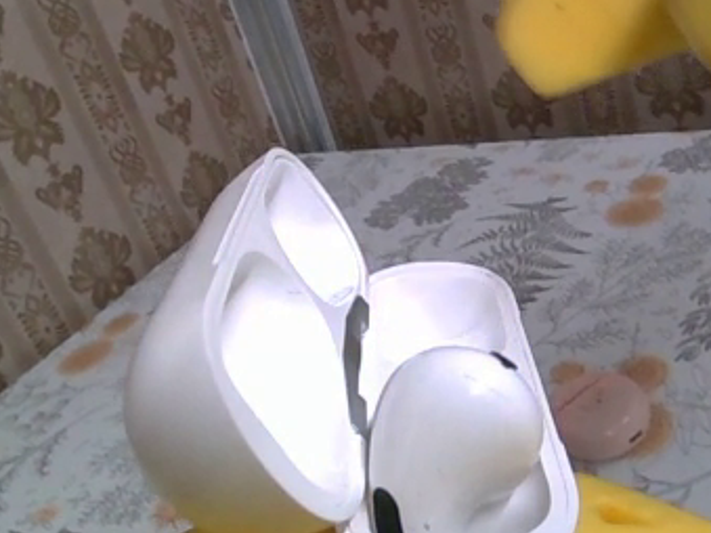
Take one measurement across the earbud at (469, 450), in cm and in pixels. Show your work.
True size ≈ 1.4 cm
Endpoints: (370, 450), (537, 450)
Size in the image = 537 - 370 = 167 px
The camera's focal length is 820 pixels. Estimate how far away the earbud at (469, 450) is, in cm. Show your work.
Distance from the camera = focal length · true size / size in the image = 820 · 1.4 / 167 = 6.9 cm
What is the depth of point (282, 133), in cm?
89.0
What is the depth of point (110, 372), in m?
0.570
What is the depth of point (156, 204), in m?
0.736
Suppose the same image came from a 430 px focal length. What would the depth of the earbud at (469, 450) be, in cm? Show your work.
Distance from the camera = focal length · true size / size in the image = 430 · 1.4 / 167 = 3.6 cm
